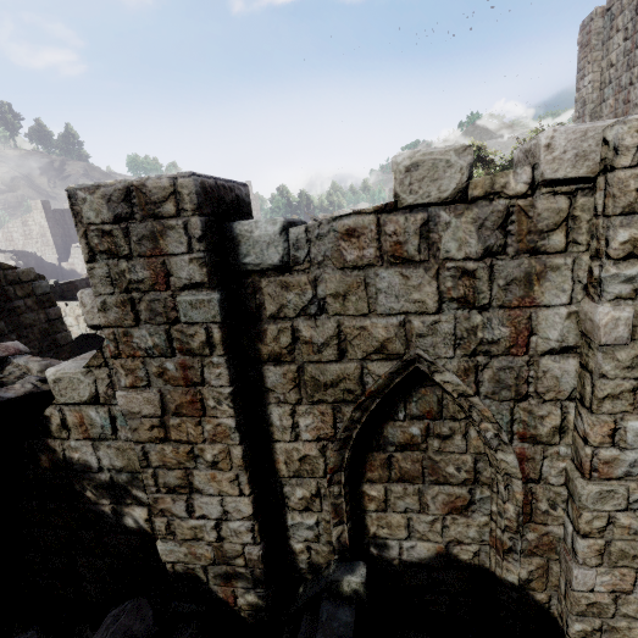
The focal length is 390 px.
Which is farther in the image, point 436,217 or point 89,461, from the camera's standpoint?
point 89,461

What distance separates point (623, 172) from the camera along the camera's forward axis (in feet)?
9.32

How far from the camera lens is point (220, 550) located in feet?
14.8

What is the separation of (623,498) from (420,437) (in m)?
1.92

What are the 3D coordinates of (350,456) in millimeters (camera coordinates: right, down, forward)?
(371, 1591, 4385)

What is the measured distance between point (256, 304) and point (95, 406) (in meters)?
2.50

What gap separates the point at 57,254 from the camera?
47.1 m

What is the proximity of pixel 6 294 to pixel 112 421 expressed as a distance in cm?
1070

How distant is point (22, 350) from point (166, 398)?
3303 millimetres

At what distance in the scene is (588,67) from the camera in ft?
47.5

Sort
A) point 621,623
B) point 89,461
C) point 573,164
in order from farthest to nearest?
point 89,461 → point 621,623 → point 573,164

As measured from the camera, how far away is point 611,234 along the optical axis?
2963 mm

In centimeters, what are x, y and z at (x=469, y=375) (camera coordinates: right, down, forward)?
(149, 56, 377)

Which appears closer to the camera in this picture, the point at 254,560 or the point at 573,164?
the point at 573,164

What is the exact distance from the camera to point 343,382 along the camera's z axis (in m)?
4.06

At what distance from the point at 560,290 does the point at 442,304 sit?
40.5 inches

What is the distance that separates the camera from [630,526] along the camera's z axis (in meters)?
3.43

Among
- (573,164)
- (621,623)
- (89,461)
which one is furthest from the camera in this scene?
(89,461)

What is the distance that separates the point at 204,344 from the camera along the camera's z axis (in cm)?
389

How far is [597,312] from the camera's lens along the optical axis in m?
3.10

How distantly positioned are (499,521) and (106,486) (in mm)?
4867

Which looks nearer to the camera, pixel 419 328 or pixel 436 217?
pixel 436 217

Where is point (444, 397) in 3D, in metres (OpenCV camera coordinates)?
(1.38, 0.86, 4.16)
